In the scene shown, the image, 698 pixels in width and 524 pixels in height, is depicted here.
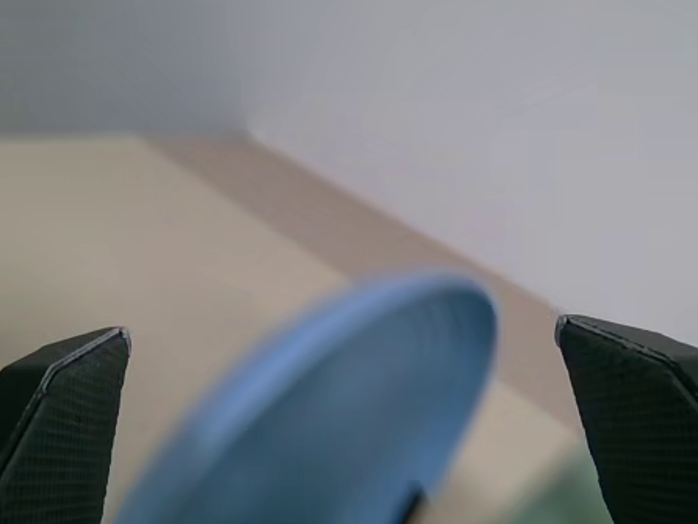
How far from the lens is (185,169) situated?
2.536 feet

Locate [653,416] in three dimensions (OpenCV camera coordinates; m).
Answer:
(0.037, 0.019, 0.078)

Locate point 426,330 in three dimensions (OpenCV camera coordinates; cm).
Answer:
(2.4, 2.2, 19.9)

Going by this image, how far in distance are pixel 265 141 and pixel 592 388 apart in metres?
0.84

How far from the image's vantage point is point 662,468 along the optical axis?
76 millimetres

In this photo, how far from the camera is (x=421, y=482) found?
0.26 meters

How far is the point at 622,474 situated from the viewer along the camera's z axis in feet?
0.28

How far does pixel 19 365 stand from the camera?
0.233ft

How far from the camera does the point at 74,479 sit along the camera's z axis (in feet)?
0.24

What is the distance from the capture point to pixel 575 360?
9.9 cm

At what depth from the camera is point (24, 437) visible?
2.38 inches

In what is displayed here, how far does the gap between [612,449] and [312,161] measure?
2.618 ft

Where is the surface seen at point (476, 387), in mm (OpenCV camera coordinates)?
(51, 51, 253)

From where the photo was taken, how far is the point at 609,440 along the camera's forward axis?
89 mm

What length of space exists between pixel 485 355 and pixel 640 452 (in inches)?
6.41
